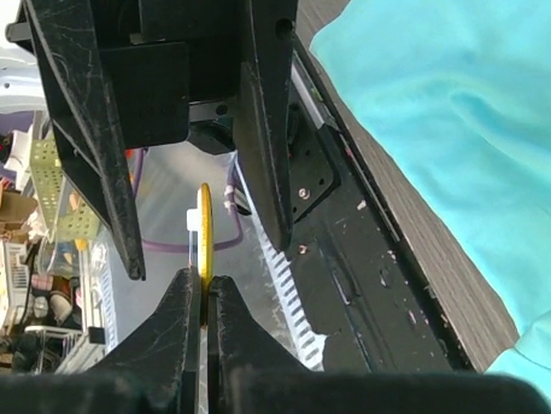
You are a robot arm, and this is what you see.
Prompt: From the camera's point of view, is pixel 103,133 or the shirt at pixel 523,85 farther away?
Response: The shirt at pixel 523,85

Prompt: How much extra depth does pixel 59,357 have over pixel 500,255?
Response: Approximately 220.7 cm

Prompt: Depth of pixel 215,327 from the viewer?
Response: Approximately 9.7 cm

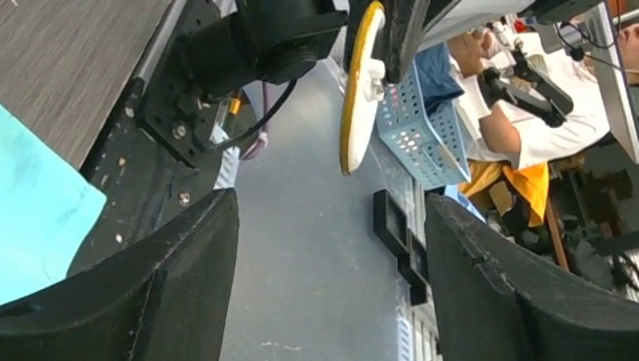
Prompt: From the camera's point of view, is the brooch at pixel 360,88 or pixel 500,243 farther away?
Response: The brooch at pixel 360,88

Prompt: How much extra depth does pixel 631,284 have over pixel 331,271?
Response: Approximately 341.8 cm

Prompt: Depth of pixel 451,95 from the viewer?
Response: Approximately 110.9 cm

